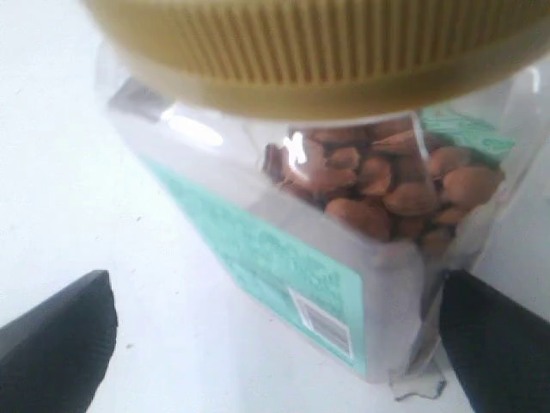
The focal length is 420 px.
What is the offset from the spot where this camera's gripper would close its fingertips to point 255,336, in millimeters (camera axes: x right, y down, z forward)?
(-9, 32, 63)

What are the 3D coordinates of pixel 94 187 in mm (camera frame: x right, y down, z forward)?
(-107, 0, 253)

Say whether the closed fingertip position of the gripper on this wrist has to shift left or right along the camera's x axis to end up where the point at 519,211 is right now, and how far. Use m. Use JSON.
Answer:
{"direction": "right", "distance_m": 0.111}

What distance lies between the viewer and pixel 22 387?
78 millimetres

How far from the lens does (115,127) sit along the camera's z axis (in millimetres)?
277

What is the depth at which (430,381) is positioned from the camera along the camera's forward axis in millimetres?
161

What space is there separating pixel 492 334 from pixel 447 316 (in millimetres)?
21

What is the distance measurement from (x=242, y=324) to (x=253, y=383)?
0.080 ft

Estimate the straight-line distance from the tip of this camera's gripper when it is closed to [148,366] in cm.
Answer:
9.6

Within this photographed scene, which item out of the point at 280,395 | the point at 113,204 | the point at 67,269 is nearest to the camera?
the point at 280,395

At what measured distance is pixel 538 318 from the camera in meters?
0.09

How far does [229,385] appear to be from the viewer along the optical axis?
17.3 cm

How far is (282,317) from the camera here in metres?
0.18

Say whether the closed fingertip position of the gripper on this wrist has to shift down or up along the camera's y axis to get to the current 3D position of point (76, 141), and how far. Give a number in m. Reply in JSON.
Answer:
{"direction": "up", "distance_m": 0.062}

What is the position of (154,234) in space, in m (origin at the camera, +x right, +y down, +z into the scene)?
(-0.063, 0.025, 0.224)

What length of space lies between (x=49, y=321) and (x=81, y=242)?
0.15 metres

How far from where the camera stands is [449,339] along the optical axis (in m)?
0.12

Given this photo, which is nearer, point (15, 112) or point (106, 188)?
point (106, 188)

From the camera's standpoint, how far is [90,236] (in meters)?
0.23

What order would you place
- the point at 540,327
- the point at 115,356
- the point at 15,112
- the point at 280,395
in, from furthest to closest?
the point at 15,112
the point at 115,356
the point at 280,395
the point at 540,327

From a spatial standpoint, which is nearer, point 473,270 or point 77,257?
point 473,270

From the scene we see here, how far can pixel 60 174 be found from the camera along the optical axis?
264 millimetres

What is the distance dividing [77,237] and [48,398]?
15.8 cm

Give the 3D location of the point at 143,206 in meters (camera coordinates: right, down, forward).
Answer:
(-0.073, 0.011, 0.237)

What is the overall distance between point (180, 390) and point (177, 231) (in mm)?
78

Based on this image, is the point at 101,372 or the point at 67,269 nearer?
the point at 101,372
